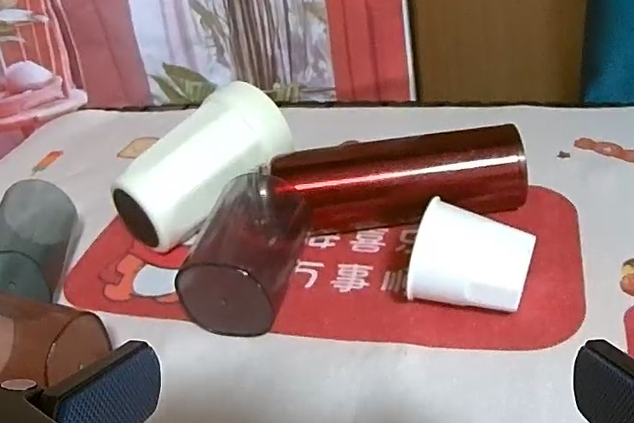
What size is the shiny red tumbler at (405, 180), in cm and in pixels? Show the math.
Actual size: about 16.2 cm
Edge pixels: (285, 194), (527, 166)
Apparent size = sqrt((527 - 285)^2 + (194 - 166)^2) = 244 px
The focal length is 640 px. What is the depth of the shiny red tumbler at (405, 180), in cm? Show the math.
Depth = focal length * actual size / apparent size = 640 * 16.2 / 244 = 42.5 cm
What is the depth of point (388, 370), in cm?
33.7
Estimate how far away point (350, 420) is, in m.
0.31
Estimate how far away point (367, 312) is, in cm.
37.9
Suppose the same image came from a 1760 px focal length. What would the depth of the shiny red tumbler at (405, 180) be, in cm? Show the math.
Depth = focal length * actual size / apparent size = 1760 * 16.2 / 244 = 116.9 cm
